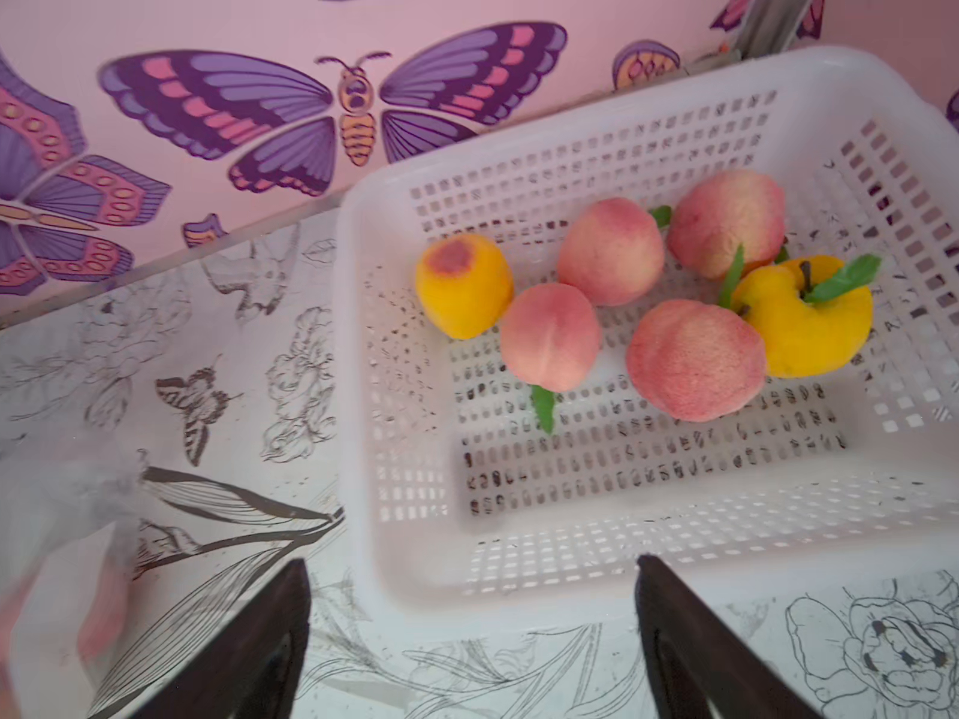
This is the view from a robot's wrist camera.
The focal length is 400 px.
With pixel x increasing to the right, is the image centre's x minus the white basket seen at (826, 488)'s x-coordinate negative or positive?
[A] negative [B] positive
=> A
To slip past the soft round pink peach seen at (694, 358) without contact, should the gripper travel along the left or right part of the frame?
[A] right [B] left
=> B
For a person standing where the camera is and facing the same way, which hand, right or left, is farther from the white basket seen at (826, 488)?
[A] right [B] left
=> B
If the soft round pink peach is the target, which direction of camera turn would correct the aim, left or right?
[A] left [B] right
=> B
